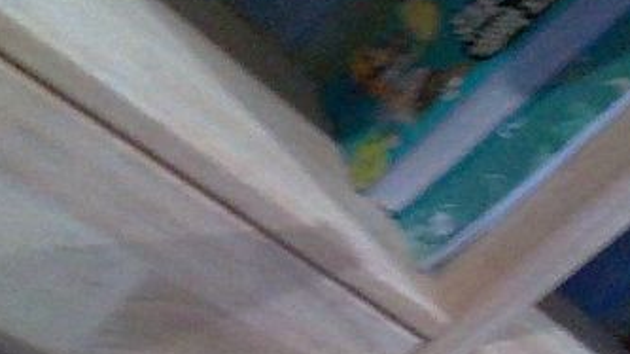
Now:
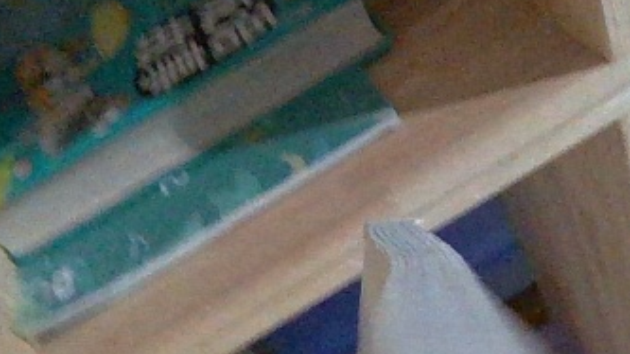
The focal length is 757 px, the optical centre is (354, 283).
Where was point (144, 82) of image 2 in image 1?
[474, 50]
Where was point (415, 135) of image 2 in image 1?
out of view
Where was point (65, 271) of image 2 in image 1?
[439, 215]
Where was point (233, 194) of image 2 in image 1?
[572, 121]
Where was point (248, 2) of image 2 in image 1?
out of view
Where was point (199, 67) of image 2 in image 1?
[523, 24]
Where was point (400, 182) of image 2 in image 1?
out of view
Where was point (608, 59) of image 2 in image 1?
out of view
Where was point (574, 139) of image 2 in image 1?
out of view
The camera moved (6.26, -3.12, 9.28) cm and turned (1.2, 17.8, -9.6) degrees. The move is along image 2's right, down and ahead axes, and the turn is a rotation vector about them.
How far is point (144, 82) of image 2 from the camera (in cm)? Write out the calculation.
Match in image 1: (474, 50)
Lens distortion: small
Corrected for the turn = (474, 50) rotated by (-1.2, -17.8, 9.6) degrees = (274, 72)
Shift in x = 274 − 144 = 130 px
Pixels from centre = 274 − 354 = -80 px
Depth = (focal length × move right − pixels from centre × move ahead) / shift = (757 × 6.26 − (-80) × 9.28) / 130 = (4738.82 − (-742.4)) / 130 = 5481.22 / 130 = 42.2 cm
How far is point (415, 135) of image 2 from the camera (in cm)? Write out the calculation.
Match in image 1: out of view, so can't triangulate
Depth ≈ 37.1 cm
